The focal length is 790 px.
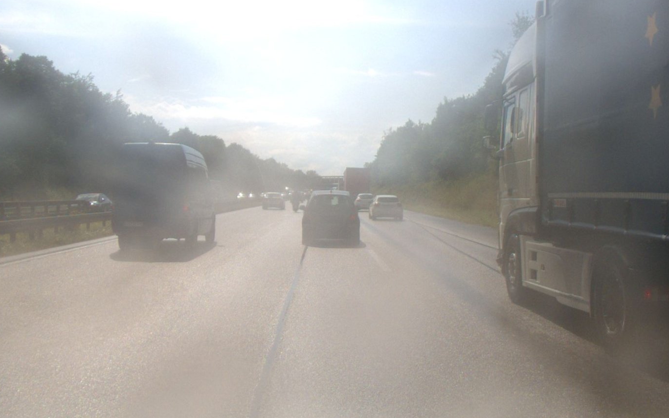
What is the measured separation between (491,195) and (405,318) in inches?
1910

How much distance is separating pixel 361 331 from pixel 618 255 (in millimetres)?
2784

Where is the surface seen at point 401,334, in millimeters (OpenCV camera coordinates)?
(730, 1295, 8586)

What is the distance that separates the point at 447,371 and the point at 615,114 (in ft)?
9.43

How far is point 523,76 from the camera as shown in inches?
441

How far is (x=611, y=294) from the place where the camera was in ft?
26.1

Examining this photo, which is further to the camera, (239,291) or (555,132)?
(239,291)

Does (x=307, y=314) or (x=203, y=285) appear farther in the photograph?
(x=203, y=285)

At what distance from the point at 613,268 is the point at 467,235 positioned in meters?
21.0

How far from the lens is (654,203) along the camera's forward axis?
6.61 meters

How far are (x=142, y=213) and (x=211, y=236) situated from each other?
4.95 meters

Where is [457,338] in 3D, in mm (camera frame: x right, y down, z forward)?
(1295, 1306, 8370)

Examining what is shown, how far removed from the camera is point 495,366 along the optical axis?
6992 mm

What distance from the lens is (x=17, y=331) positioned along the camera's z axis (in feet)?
27.8

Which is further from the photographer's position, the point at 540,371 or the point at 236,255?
the point at 236,255

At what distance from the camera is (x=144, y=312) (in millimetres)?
10064

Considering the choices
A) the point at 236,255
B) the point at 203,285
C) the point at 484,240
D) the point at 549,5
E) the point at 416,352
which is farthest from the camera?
the point at 484,240

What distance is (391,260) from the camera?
18.0 metres

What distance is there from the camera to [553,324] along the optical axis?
9.26 metres

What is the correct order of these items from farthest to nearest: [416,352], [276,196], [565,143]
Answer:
[276,196] > [565,143] > [416,352]

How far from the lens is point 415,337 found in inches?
329

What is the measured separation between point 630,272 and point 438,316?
302 cm

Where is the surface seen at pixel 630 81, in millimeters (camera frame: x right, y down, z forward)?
(2753, -1134, 7314)
